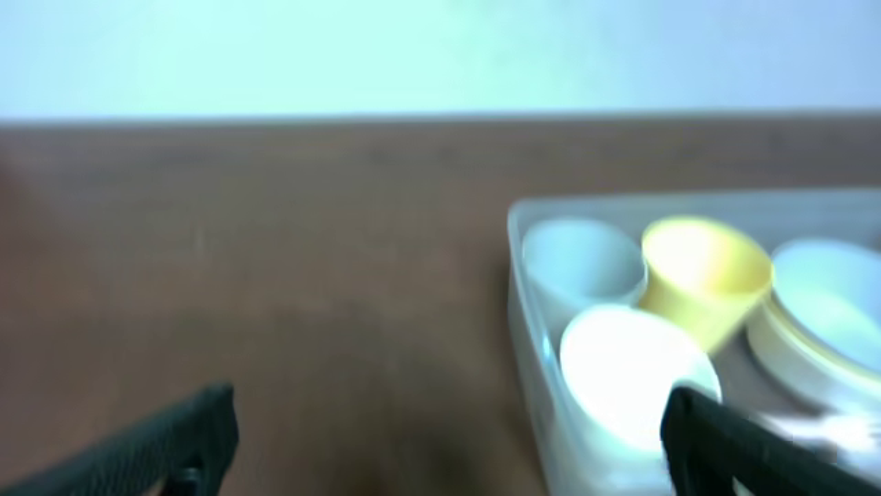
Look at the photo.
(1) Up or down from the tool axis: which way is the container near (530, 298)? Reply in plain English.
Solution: It's down.
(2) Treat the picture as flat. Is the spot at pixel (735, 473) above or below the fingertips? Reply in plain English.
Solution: In the picture, the spot at pixel (735, 473) is below the fingertips.
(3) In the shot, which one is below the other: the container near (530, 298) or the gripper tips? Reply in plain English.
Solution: The gripper tips appear below the container near (530, 298) in the shot.
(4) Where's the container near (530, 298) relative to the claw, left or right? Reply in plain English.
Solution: Right, no doubt.
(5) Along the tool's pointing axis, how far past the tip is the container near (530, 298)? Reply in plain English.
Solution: Around 13.4 cm to go.
